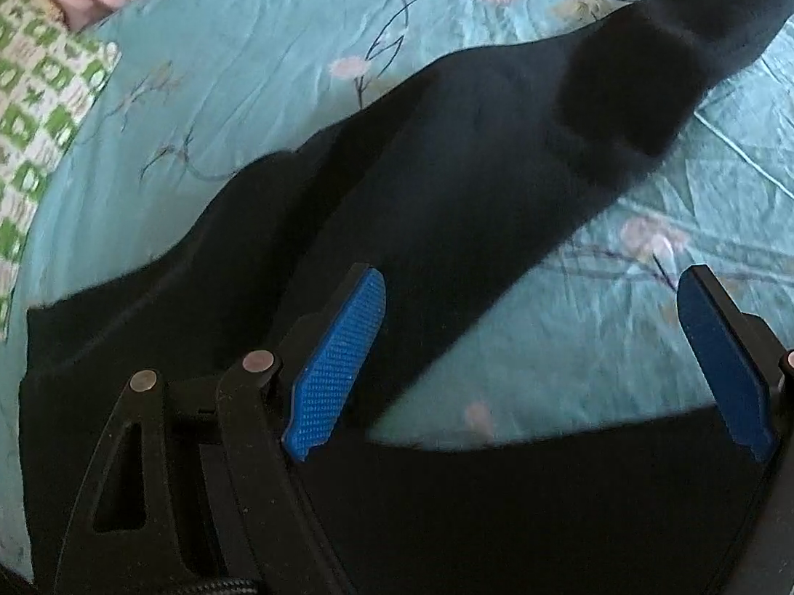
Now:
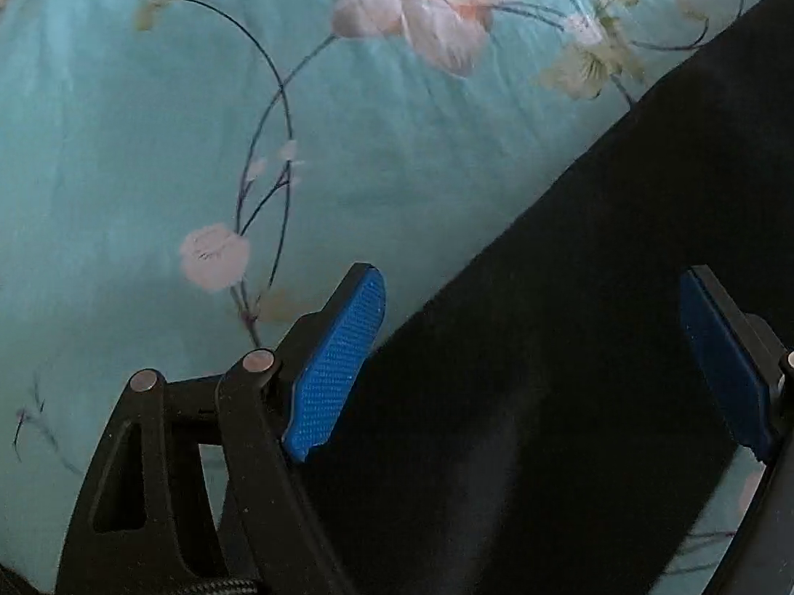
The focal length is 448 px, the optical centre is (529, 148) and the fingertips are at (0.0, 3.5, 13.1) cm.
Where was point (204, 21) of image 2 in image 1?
out of view
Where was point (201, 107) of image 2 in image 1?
[356, 12]
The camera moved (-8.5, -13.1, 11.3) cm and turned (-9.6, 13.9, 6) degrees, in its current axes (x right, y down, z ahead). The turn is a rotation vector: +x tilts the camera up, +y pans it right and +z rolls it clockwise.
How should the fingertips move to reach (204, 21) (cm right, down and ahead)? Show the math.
In image 1: out of view, so can't triangulate
Depth by eye ~ 18.2 cm
Right of the camera ~ -17.0 cm
Down from the camera ~ -6.6 cm
From the fingertips = (right, down, depth) - fingertips = (-17.0, -6.6, 18.2) - (0.0, 3.5, 13.1) = (-17.0, -10.1, 5.1) cm
If I closed now, would that point be between the fingertips? no
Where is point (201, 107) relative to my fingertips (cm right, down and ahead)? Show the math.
In image 1: (356, 12)
Lens distortion: too large to triangulate
Depth by eye ~ 16.7 cm
Right of the camera ~ -15.3 cm
Down from the camera ~ -1.9 cm
From the fingertips = (right, down, depth) - fingertips = (-15.3, -1.9, 16.7) - (0.0, 3.5, 13.1) = (-15.3, -5.4, 3.6) cm
If I closed now, would that point be between the fingertips? no
